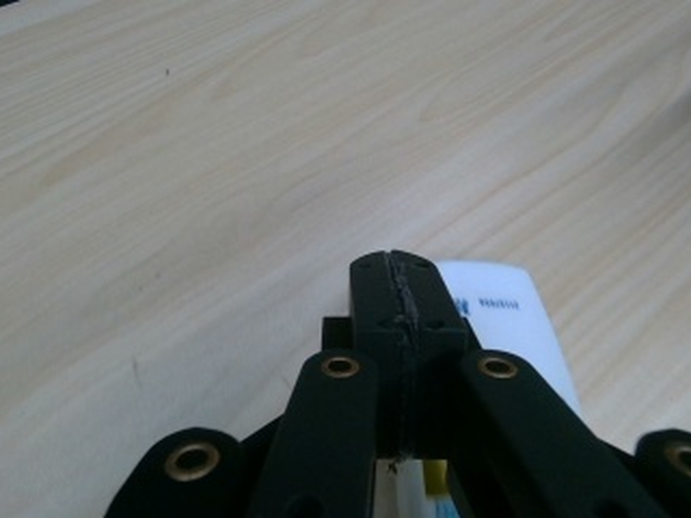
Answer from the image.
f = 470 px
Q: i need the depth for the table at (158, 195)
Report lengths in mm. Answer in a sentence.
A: The z-distance from the camera to the table at (158, 195) is 194 mm.
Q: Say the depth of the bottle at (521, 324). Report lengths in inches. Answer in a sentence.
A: The estimated depth of the bottle at (521, 324) from the camera is 5.6 in.
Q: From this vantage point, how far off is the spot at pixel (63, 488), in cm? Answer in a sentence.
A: In this image, the depth of the spot at pixel (63, 488) is roughly 14.4 cm.
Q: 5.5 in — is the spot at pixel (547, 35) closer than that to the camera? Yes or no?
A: No
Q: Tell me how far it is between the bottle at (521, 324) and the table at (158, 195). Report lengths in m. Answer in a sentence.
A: From the bottle at (521, 324) to the table at (158, 195) it is 0.148 m.
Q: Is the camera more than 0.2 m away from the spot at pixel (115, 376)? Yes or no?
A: No
